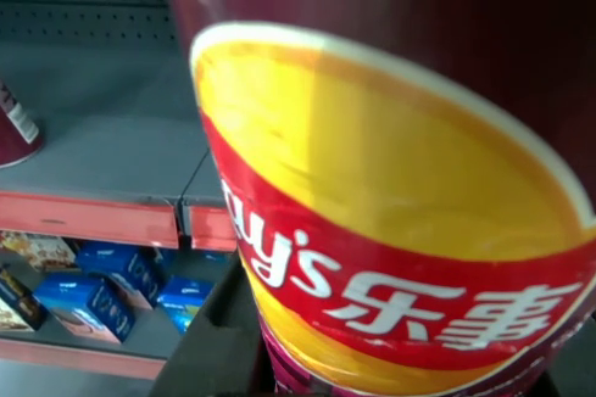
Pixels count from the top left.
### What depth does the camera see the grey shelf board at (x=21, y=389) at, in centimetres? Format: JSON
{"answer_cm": 104.4}

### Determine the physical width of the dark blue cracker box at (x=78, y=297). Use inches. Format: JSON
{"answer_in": 6.1}

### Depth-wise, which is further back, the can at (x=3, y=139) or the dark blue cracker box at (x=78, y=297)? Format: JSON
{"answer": "dark blue cracker box"}

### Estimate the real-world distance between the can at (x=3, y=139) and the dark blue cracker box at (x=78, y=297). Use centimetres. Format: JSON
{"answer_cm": 32.6}

